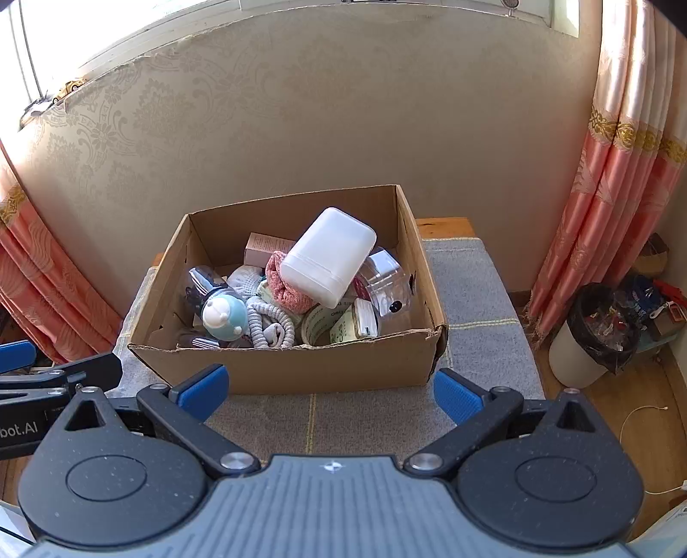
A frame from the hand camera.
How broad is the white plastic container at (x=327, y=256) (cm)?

6 centimetres

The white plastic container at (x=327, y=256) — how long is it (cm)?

9 centimetres

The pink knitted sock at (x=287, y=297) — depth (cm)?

32 centimetres

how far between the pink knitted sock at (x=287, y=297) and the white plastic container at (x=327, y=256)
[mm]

61 millimetres

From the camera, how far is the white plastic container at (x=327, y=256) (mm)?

293 millimetres

